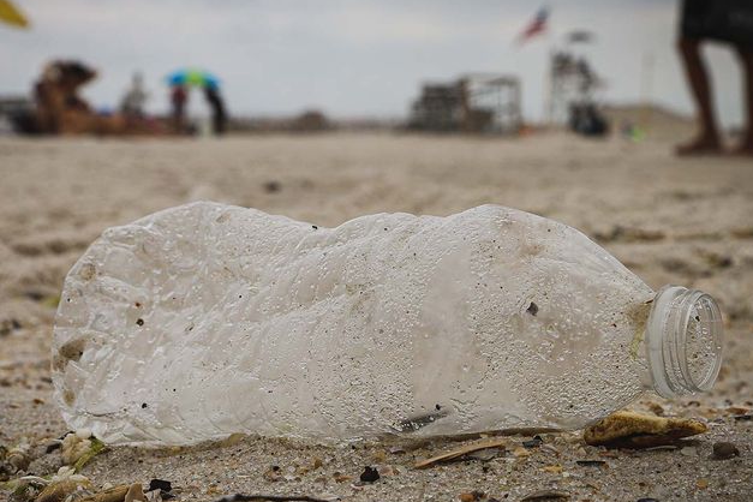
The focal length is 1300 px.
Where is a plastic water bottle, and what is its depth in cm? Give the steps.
Pixel: (365, 327)
Opposite edges: (58, 327), (721, 327)
Size in pixels = 721 - 58 = 663 px
Real size ≈ 18.3 cm
Distance from the camera = focal length * real size / size in pixels = 1300 * 18.3 / 663 = 35.9 cm
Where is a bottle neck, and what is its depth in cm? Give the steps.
Pixel: (682, 342)
Opposite edges: (680, 395), (685, 287)
Size in pixels = sqrt((685 - 680)^2 + (395 - 287)^2) = 108 px
Real size ≈ 2.8 cm
Distance from the camera = focal length * real size / size in pixels = 1300 * 2.8 / 108 = 33.7 cm
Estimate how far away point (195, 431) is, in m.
0.368
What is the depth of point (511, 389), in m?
0.349
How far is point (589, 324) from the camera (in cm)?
34.5
